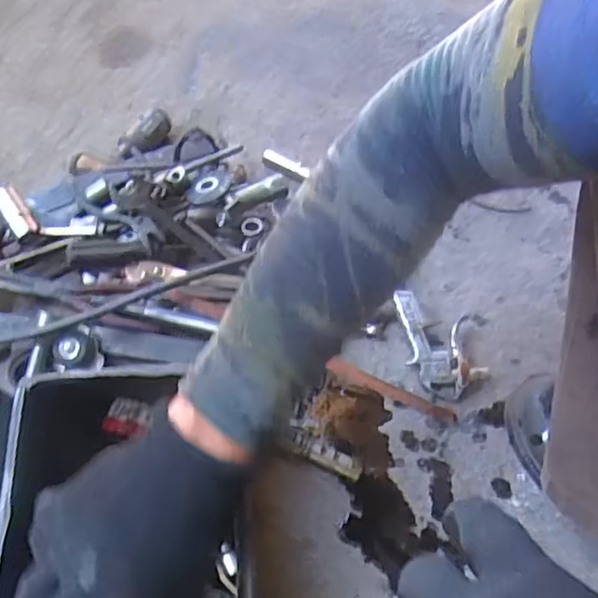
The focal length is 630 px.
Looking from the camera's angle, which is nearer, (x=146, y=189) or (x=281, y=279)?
(x=281, y=279)

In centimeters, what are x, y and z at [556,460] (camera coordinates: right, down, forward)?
(19.6, 12.3, 47.7)

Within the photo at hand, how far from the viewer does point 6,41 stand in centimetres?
84.8

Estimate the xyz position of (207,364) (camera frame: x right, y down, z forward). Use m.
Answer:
(-0.051, 0.037, 0.348)

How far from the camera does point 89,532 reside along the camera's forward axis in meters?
0.319

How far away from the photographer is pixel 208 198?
660 millimetres

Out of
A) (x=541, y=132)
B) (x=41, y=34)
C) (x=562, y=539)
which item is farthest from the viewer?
(x=41, y=34)

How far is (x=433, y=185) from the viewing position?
328 millimetres

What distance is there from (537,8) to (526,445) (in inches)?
16.56

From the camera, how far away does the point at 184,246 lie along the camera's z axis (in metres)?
0.650

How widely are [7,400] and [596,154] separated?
399 millimetres

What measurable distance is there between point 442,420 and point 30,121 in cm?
60.9

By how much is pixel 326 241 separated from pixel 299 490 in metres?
0.310

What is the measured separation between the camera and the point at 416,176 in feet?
1.066

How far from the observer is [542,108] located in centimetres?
25.9

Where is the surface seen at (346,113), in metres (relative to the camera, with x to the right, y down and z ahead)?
(0.065, -0.254, 0.853)

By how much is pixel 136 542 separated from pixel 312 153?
0.581 meters

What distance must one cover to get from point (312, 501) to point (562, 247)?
1.363 ft

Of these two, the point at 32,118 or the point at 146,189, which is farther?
the point at 32,118

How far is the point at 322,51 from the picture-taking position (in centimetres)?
91.5

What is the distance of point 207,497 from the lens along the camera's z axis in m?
0.345

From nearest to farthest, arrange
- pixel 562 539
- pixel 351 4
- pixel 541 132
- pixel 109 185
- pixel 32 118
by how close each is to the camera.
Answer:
pixel 541 132
pixel 562 539
pixel 109 185
pixel 32 118
pixel 351 4
